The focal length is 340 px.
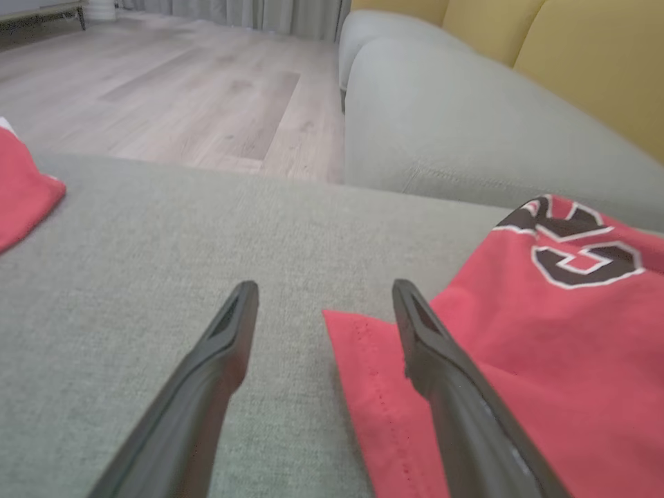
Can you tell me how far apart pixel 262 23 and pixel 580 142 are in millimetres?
3273

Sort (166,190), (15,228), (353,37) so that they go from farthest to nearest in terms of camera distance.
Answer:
1. (353,37)
2. (166,190)
3. (15,228)

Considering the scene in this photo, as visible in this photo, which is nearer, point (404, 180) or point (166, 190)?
point (166, 190)

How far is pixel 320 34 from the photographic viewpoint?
3140mm

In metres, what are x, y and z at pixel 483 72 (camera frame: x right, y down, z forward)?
(0.400, -0.467, 0.911)

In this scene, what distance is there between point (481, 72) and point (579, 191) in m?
0.582

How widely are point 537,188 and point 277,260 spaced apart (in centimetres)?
42.3

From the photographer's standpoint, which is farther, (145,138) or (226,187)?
(145,138)

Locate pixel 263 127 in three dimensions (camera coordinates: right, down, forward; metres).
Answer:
(-0.272, -0.484, 1.360)

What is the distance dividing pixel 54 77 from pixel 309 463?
1.996 meters

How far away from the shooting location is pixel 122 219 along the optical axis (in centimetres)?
21.5

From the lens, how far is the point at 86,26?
2268 mm

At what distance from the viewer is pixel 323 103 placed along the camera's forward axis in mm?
1710

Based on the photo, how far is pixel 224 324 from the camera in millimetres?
87

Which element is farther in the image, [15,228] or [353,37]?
[353,37]

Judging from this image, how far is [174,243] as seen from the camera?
201 mm

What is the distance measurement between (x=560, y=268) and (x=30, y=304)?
0.258 metres

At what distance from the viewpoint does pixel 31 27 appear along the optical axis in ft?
6.778

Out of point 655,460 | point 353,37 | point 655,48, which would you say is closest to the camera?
point 655,460

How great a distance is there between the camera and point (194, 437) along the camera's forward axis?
60mm

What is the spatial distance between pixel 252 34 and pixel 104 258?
3.286m

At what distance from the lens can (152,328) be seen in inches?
5.94

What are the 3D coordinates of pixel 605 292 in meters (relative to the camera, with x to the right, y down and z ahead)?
(0.120, 0.019, 0.147)
